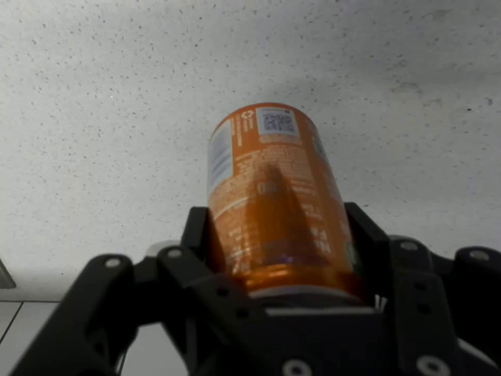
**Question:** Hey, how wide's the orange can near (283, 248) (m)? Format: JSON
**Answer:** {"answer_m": 0.052}

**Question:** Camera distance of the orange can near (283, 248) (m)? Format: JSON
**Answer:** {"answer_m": 0.123}

